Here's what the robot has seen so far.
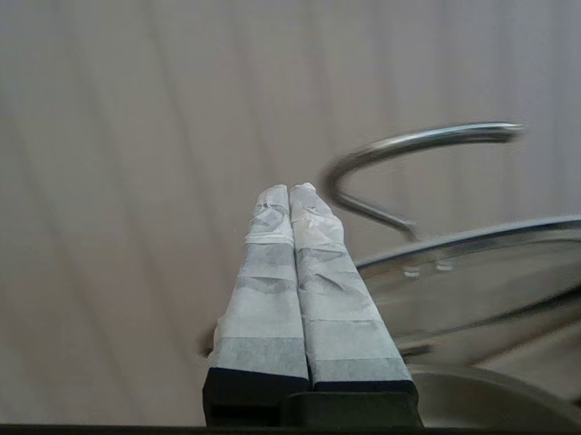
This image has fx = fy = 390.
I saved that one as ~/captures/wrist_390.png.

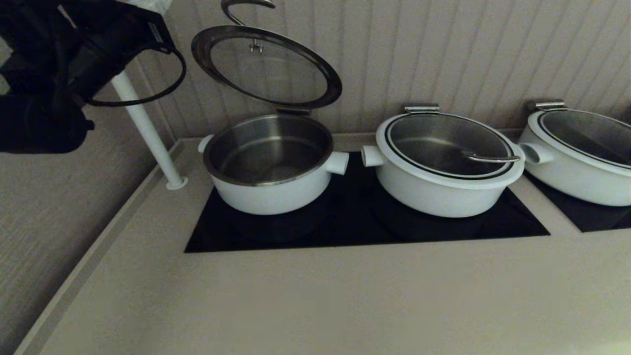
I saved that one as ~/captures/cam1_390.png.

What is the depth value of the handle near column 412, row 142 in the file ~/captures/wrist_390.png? 8.7 inches
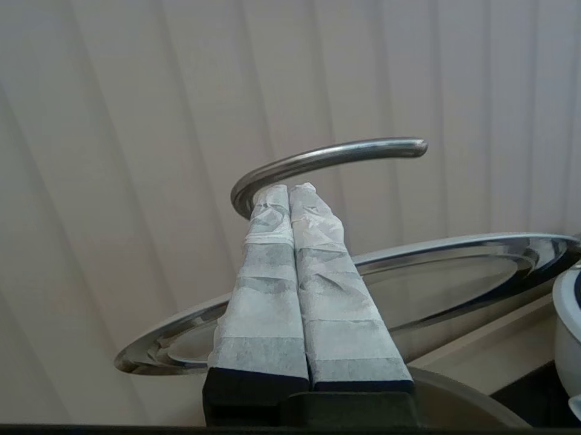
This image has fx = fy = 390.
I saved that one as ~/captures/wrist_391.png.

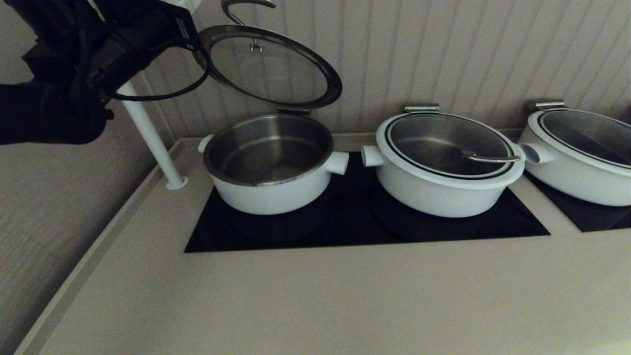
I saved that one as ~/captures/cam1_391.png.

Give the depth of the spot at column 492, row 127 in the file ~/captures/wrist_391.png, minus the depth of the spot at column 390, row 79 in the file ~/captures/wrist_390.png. 3.8 inches
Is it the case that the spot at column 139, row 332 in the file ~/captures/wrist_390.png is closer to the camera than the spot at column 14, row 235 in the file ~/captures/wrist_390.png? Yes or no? no
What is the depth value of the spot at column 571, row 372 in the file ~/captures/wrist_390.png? 21.5 inches
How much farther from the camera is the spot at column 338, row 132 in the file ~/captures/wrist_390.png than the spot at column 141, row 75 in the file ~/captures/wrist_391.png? 3.3 inches
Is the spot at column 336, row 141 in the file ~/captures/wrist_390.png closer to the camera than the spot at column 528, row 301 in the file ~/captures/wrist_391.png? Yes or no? yes
